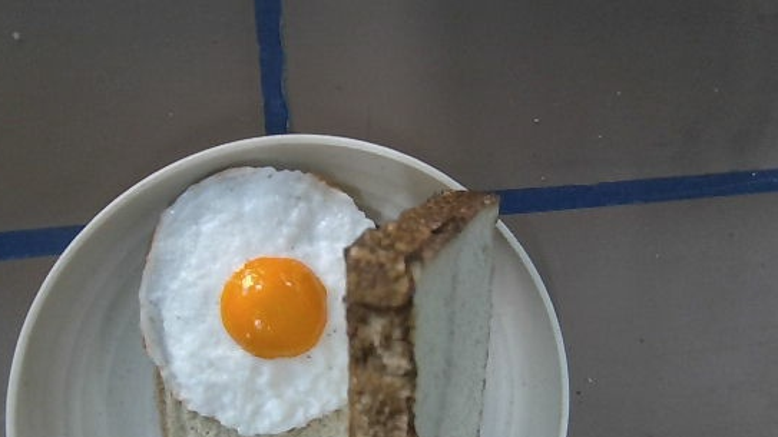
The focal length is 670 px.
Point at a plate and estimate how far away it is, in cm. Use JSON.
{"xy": [56, 429], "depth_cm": 22.7}
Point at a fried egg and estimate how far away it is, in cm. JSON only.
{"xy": [271, 308], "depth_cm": 21.9}
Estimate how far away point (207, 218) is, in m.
0.220
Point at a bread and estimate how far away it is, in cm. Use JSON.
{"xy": [380, 370], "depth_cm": 15.5}
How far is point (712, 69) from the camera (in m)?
0.277
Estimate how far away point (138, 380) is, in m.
0.239
